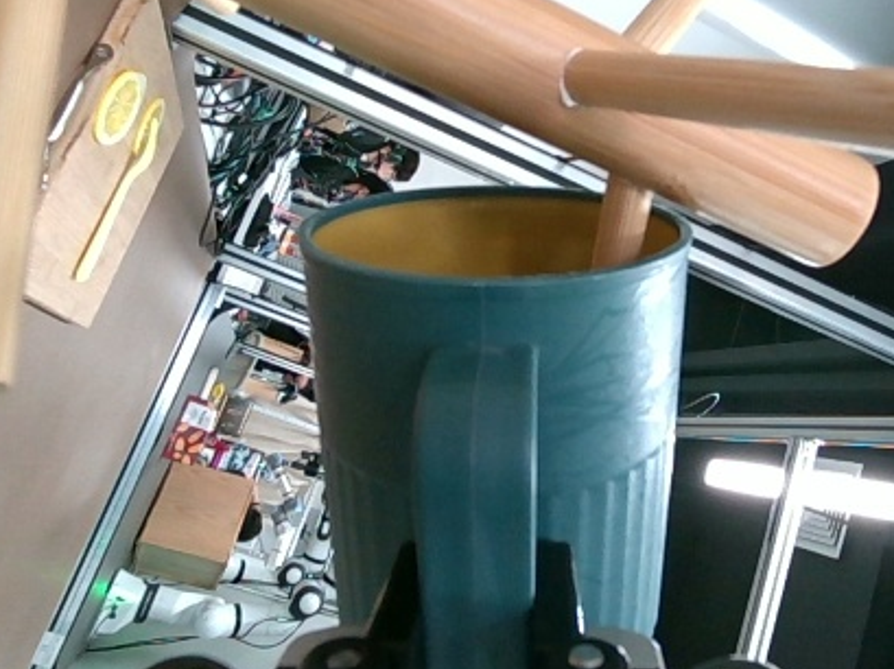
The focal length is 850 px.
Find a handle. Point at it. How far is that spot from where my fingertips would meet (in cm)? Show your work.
Where the fingertips would meet: pixel (484, 589), depth ≈ 16.4 cm
Handle: pixel (475, 407), depth ≈ 12.3 cm
Ahead = object depth - fingertip depth = 12.3 - 16.4 = -4.1 cm
Right of the fingertips ≈ 0.1 cm
Down from the fingertips ≈ -4.2 cm
Total distance = √(ahead² + right² + down²) = √((-4.1)² + 0.1² + (-4.2)²) = 5.9 cm
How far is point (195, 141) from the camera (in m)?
1.116
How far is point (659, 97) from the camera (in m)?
0.131
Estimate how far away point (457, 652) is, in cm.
12.6
